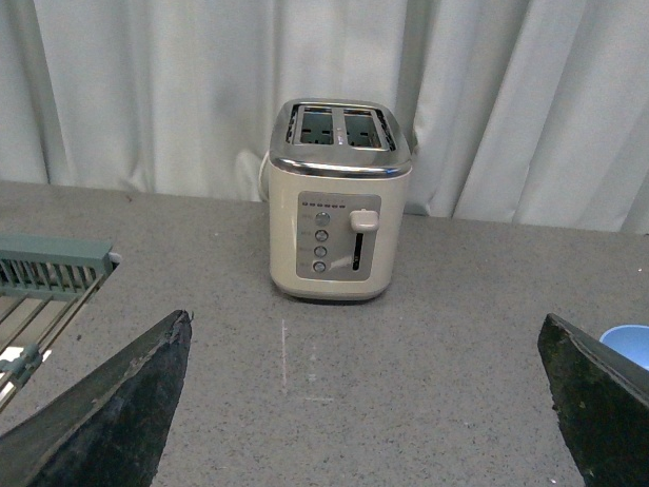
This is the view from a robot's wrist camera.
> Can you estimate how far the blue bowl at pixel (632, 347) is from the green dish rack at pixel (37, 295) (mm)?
Approx. 748 mm
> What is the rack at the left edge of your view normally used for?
Holding dishes while they dry
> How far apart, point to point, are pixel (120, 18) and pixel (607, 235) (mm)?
Approx. 832 mm
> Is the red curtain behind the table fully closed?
The curtain behind the table is white or pale grey, not red.
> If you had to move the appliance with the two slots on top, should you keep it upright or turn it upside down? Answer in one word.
Upright
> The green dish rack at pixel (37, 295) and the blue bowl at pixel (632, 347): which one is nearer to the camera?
The blue bowl
